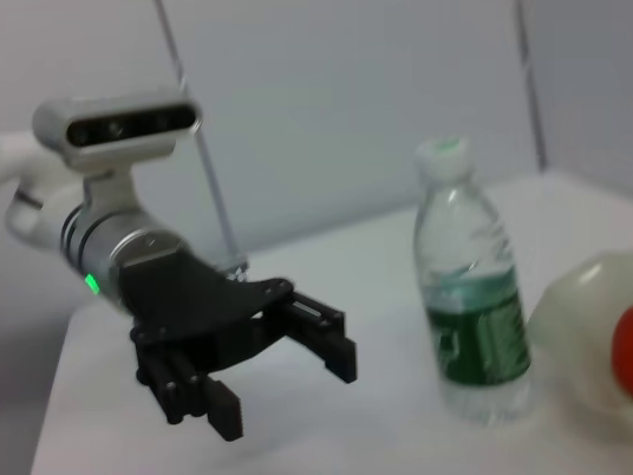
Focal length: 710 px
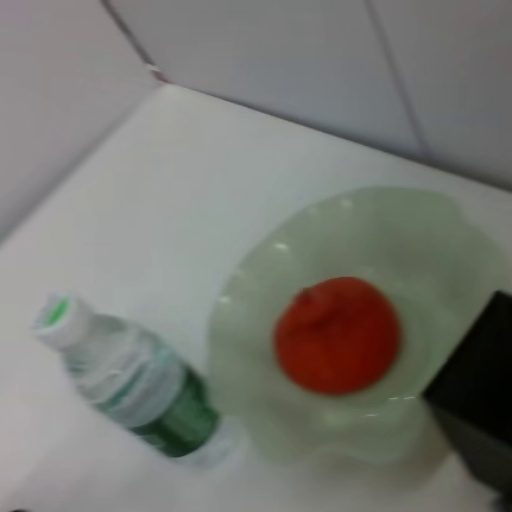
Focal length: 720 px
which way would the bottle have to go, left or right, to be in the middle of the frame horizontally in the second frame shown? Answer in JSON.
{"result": "right"}

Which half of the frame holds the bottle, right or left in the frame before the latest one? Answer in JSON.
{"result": "right"}

